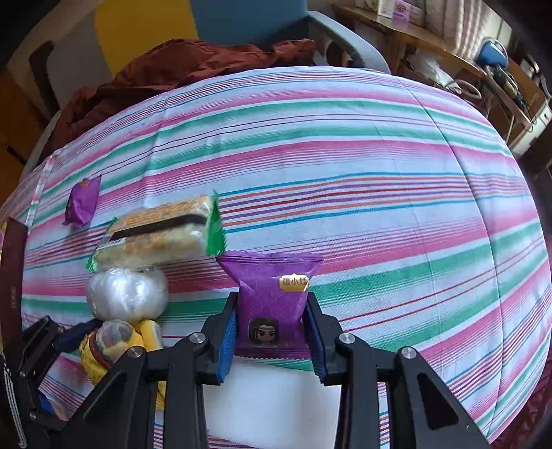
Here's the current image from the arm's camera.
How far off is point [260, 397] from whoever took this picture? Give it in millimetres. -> Somewhere near 91 millimetres.
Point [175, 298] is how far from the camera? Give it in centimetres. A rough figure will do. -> 14 centimetres from the camera.
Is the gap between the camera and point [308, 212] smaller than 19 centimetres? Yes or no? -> yes
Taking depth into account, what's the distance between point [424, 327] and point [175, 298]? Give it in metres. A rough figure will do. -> Best guess: 0.18 metres.
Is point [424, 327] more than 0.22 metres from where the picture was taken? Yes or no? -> no
